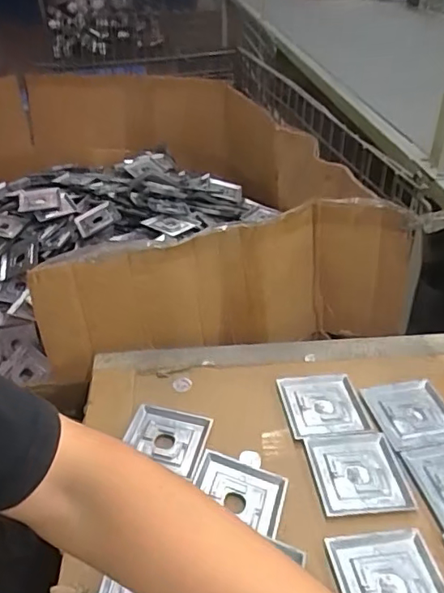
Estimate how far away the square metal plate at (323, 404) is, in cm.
62.9
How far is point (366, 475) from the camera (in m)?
0.549
